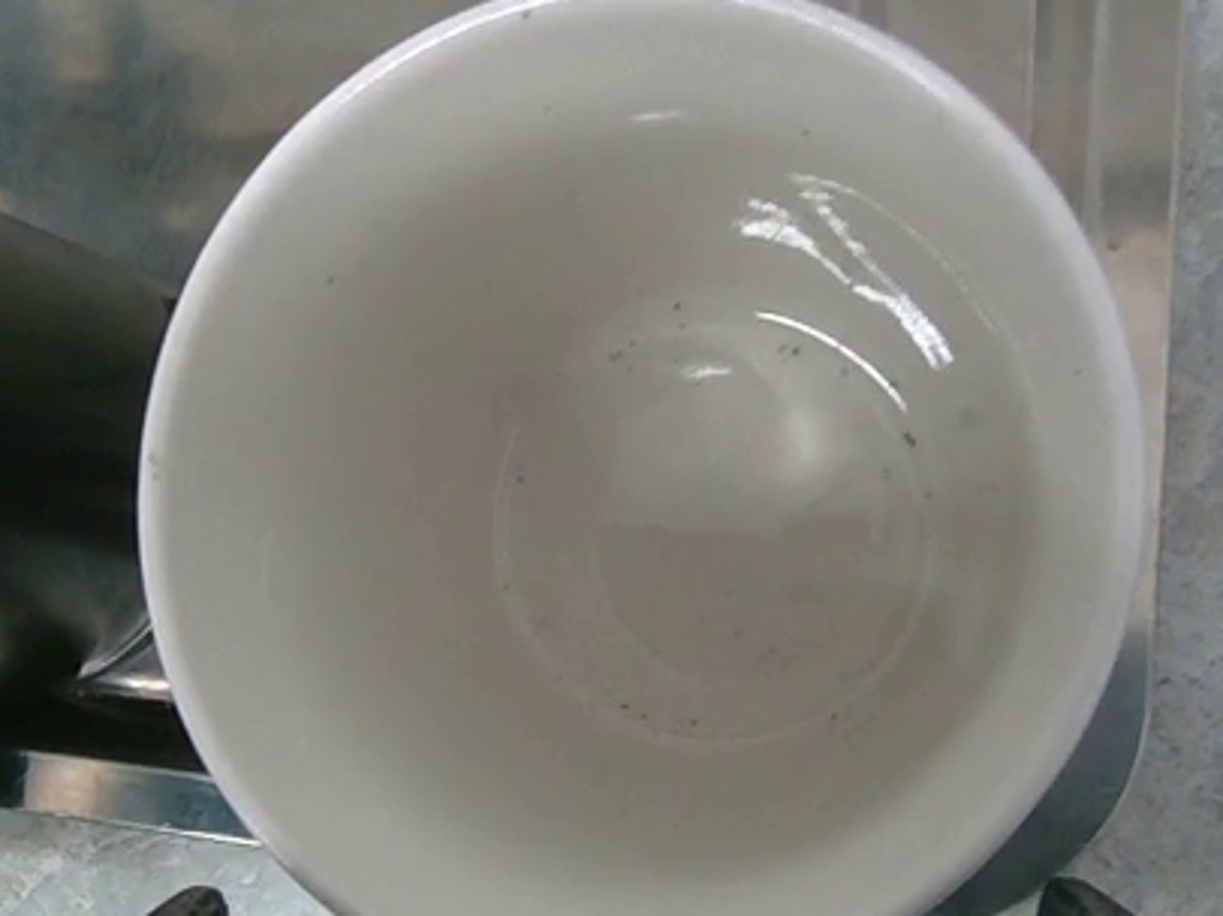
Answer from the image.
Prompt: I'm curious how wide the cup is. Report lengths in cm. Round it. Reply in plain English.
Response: It measures about 8 cm.

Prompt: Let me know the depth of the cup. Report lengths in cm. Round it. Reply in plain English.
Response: About 17 cm.

